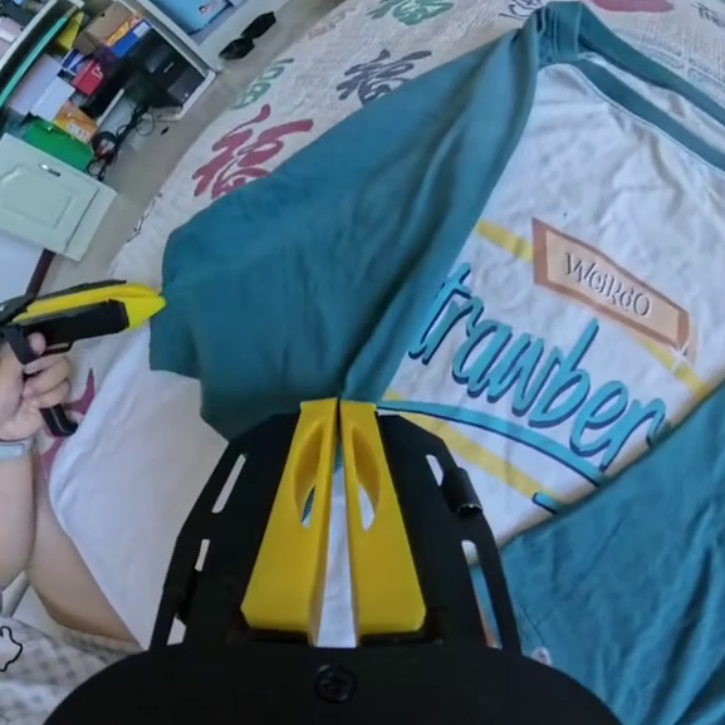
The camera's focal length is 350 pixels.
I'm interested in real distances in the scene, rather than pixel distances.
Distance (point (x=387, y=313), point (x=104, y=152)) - 220.4 centimeters
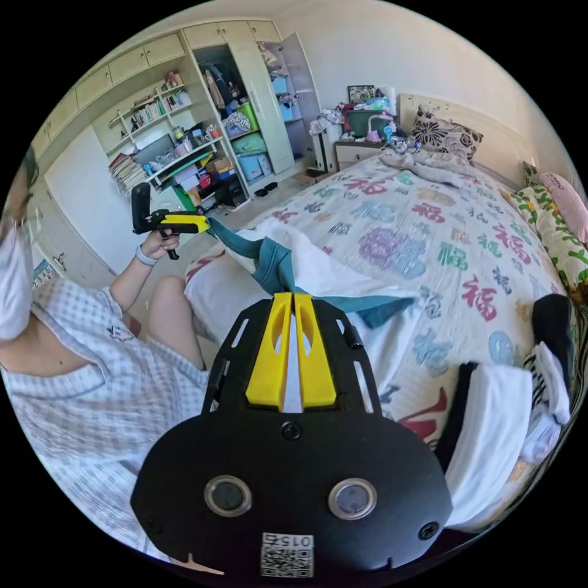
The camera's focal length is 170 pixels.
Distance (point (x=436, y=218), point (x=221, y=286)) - 69.3 centimeters
